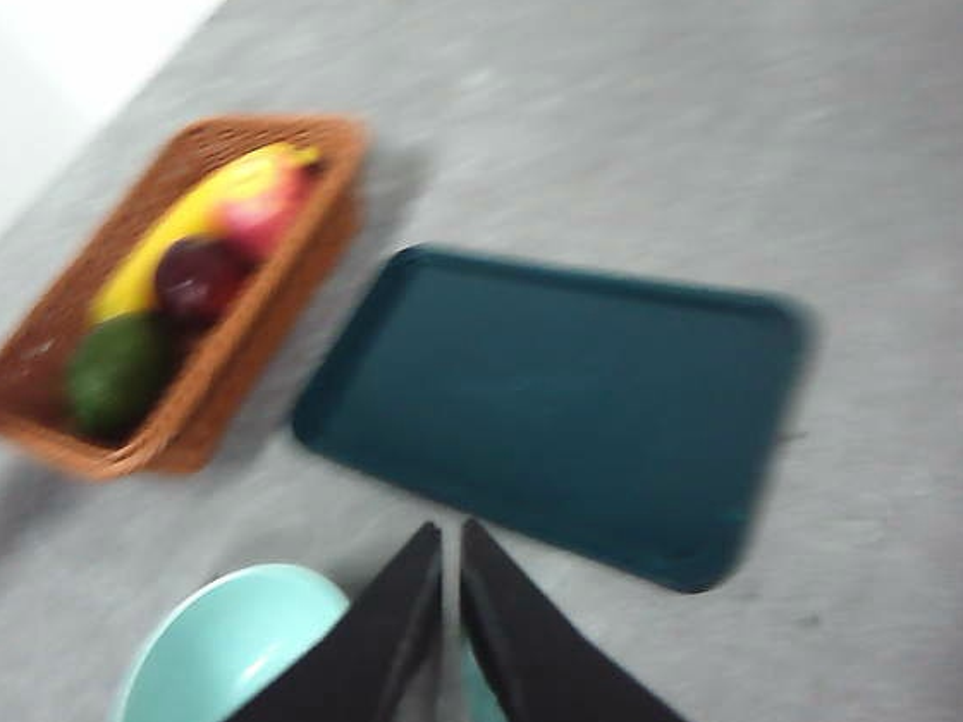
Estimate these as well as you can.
Could you check whether the tray at pixel (571, 406) is right or left of the gripper in this image? Right
what side of the gripper is the dark purple fruit at pixel (198, 277) on, horizontally speaking, in this image? Left
Straight-line from the fingertips, is the bowl at pixel (219, 655) at most 30 inches away? Yes
Reply with right or left: which side of the avocado at pixel (116, 372) is the apple at pixel (265, 212) on in the image? Right
Toward the avocado at pixel (116, 372) in the image: is the bowl at pixel (219, 655) moved up or down? Up
